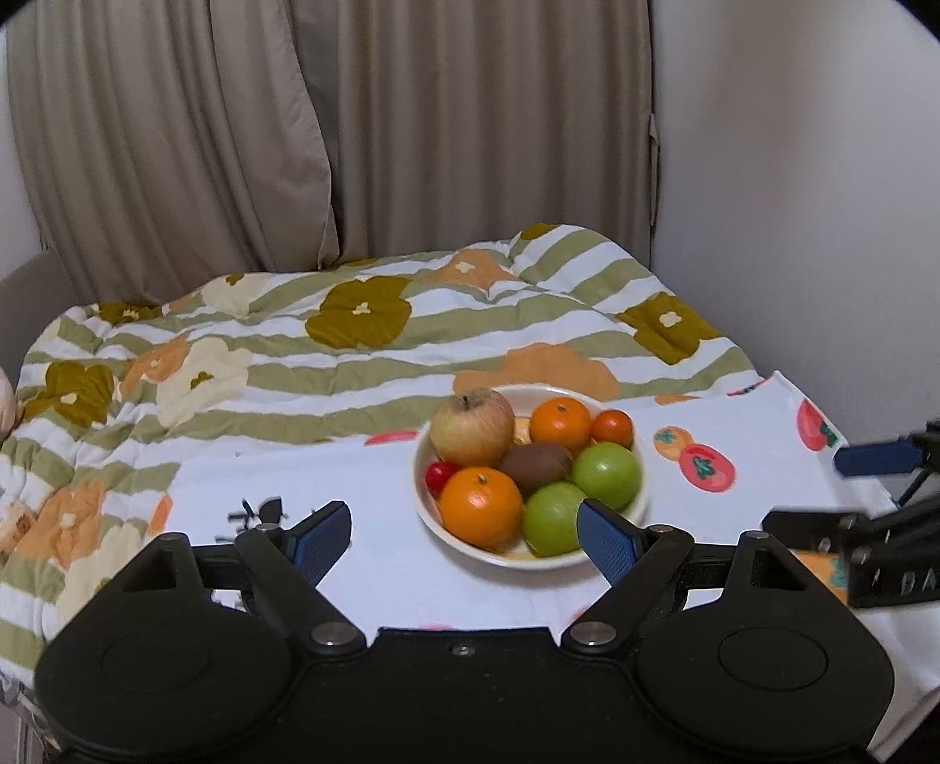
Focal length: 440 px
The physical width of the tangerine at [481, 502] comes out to 6.1 centimetres.
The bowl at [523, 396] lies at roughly 42.8 centimetres from the camera.
